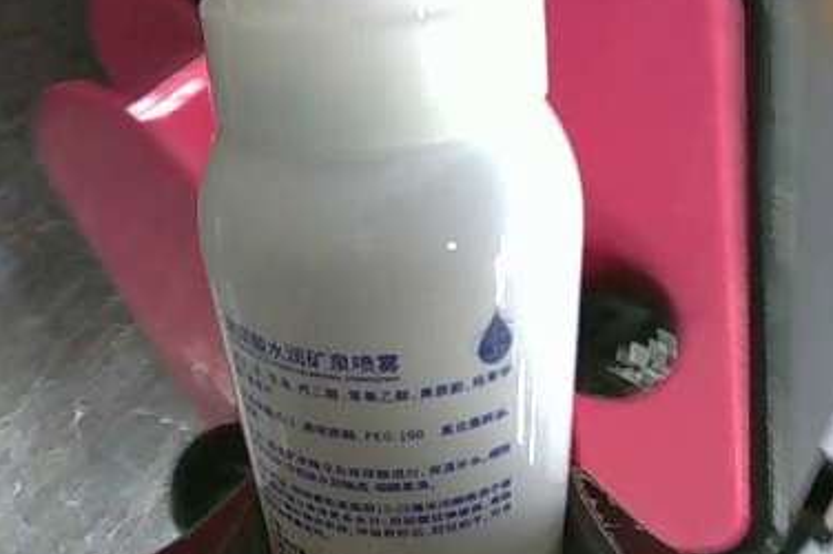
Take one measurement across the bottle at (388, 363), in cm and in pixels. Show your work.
Physical size: about 4.1 cm
Edge pixels: (231, 363), (572, 363)
Size in pixels = 572 - 231 = 341 px
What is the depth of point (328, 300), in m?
0.09
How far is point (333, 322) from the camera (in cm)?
9.2
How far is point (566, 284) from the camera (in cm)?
10.1
